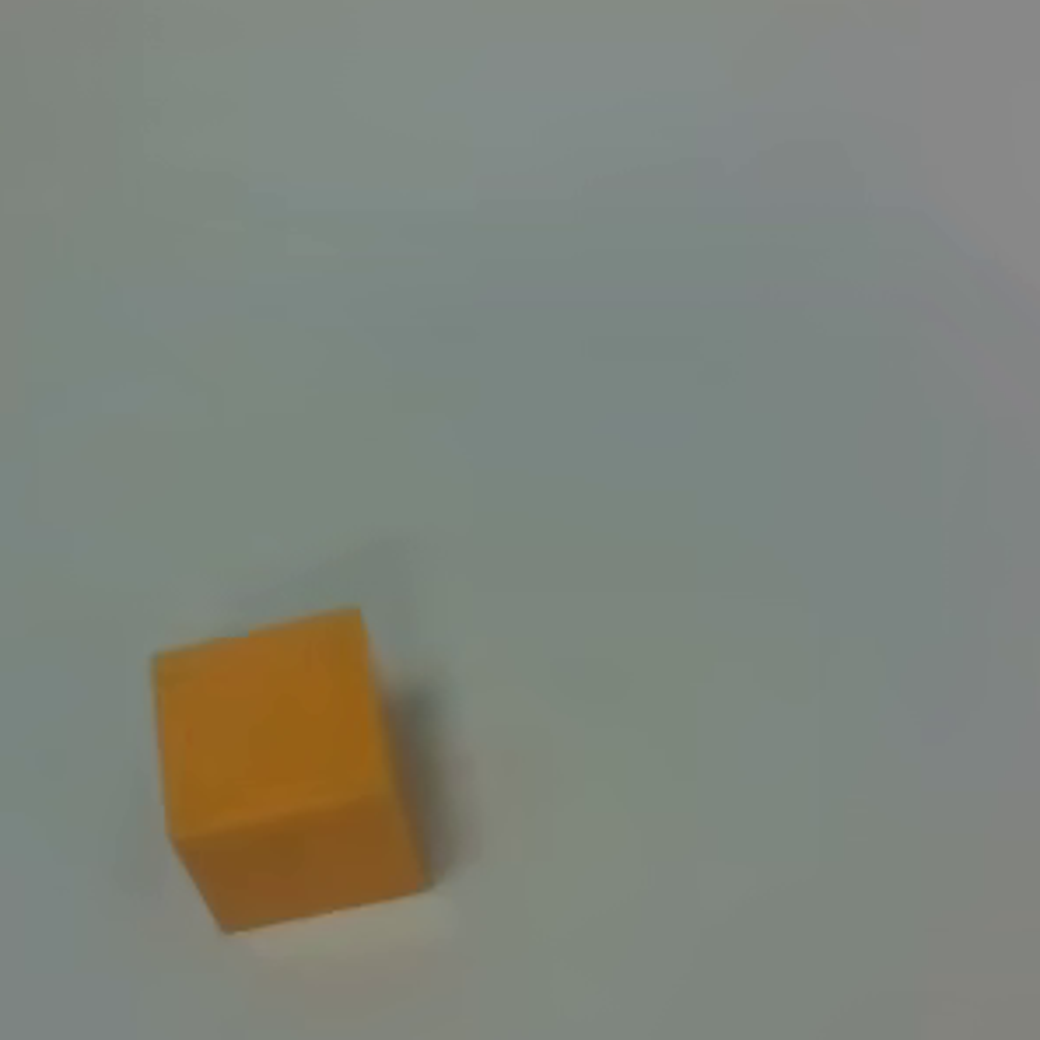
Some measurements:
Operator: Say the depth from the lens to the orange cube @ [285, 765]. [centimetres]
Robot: around 32.3 cm
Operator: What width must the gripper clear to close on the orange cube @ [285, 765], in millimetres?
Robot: around 36 mm
